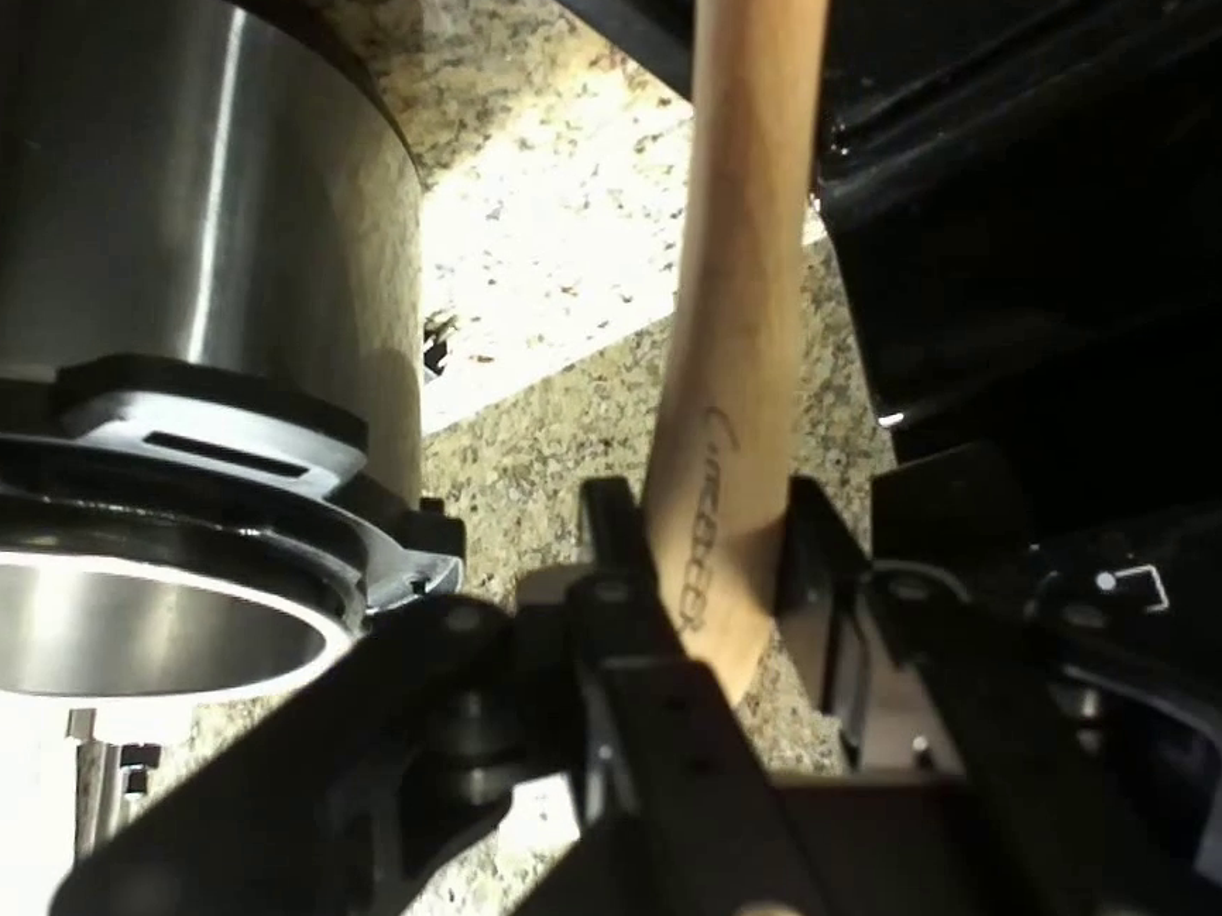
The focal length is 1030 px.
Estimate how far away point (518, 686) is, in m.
0.12
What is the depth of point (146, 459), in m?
0.25
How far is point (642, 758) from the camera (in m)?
0.09
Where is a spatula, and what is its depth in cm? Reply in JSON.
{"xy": [744, 277], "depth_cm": 15.5}
